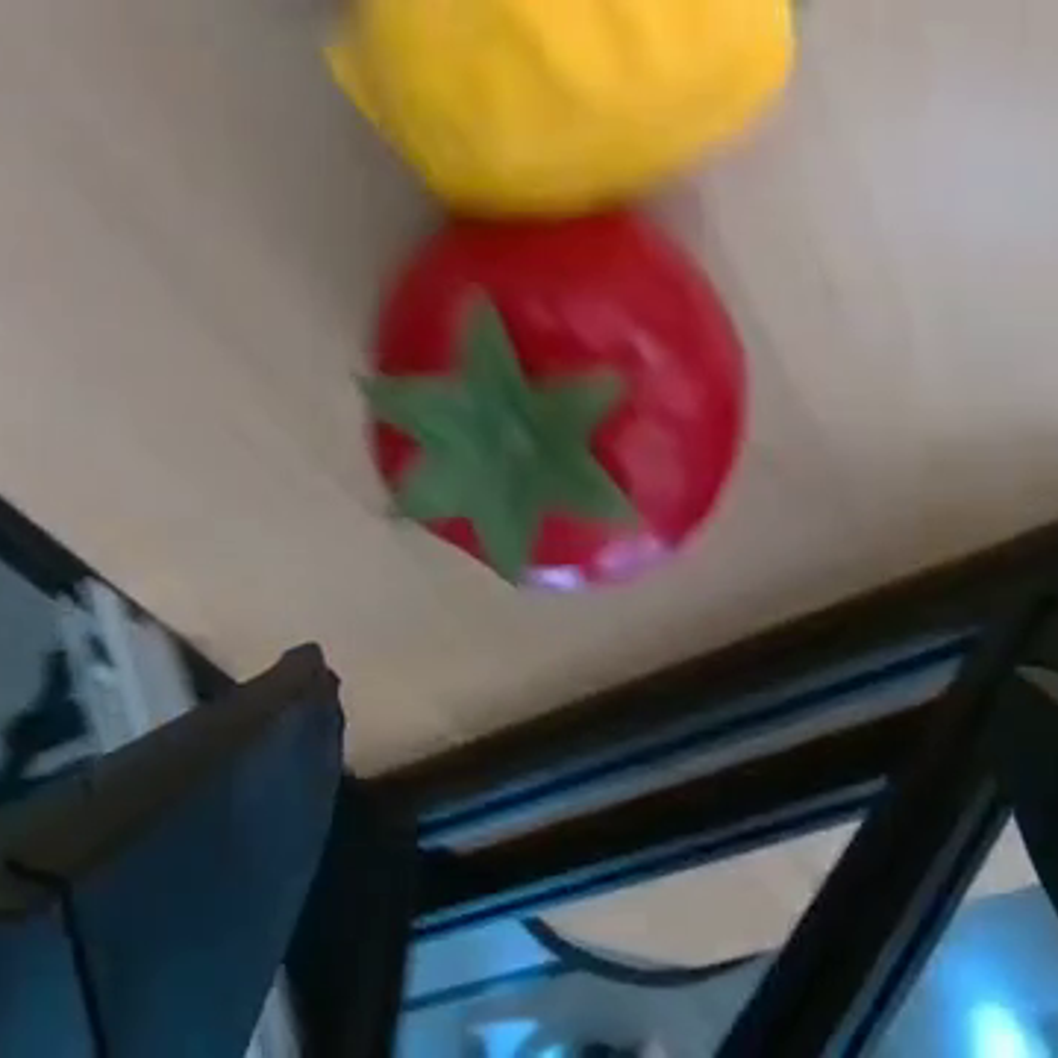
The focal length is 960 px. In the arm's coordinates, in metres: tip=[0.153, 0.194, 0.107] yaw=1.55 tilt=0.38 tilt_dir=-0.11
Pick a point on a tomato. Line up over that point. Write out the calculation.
Tomato: pixel (553, 386)
Going straight down, the gripper lands at: (677, 409)
Gap right in the image ≈ -0.019 m
Gap up in the image ≈ 0.006 m
Image right, in the arm's axes = (cos(yaw), sin(yaw)) = (cos(1.55), sin(1.55)) = (0.021, 1.000)
Image up, in the arm's axes = (-sin(yaw), cos(yaw)) = (-1.000, 0.021)
Move = gap right × image right + gap up × image up = -0.019 × (0.021, 1.000) + 0.006 × (-1.000, 0.021) = (-0.006, -0.019) m
Target = tip + move = (0.153, 0.194) + (-0.006, -0.019) = (0.147, 0.175) m
Distance to move = √((-0.006)² + (-0.019)²) = 0.01992 m
Lined up before the move (within 0.02 m)? 0.01992 < 0.02, so yes
